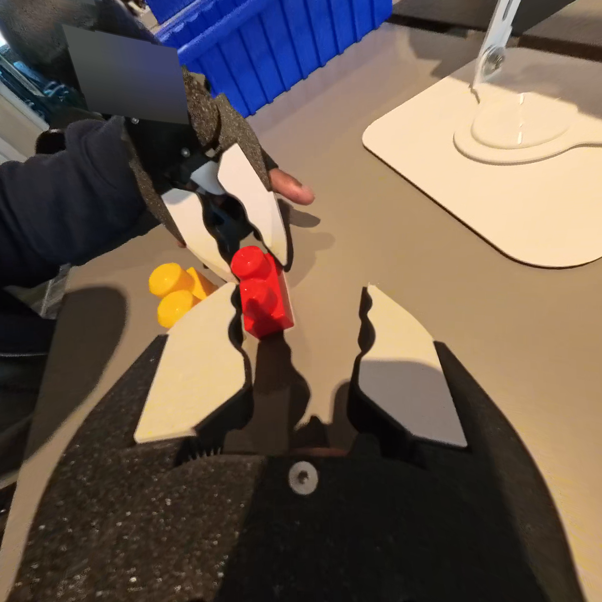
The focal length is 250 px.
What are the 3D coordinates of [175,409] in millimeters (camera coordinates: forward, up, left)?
(66, -28, 33)

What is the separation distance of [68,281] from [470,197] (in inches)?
18.42

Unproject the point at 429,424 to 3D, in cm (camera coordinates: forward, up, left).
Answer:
(6.5, -3.1, -3.3)

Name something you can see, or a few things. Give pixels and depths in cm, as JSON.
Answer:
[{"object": "blue ribbed bin", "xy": [277, 55], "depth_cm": 35.3}, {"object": "red block", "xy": [265, 299], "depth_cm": 16.3}, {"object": "dark sleeve", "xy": [65, 202], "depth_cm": 28.0}]

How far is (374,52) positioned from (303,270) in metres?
0.360

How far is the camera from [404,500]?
0.156 feet

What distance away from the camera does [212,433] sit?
0.065 metres

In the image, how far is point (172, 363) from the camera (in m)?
0.079

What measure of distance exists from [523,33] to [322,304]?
35.1 cm

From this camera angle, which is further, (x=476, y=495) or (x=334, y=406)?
(x=334, y=406)

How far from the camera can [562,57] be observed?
21.5cm

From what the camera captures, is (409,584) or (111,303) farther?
(111,303)

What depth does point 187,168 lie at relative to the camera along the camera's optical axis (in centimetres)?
19.3

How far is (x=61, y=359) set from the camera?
26.7 cm

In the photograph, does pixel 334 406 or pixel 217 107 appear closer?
pixel 334 406

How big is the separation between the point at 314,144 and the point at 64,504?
1.101ft

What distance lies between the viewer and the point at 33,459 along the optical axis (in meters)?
0.215

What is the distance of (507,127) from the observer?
0.191 meters
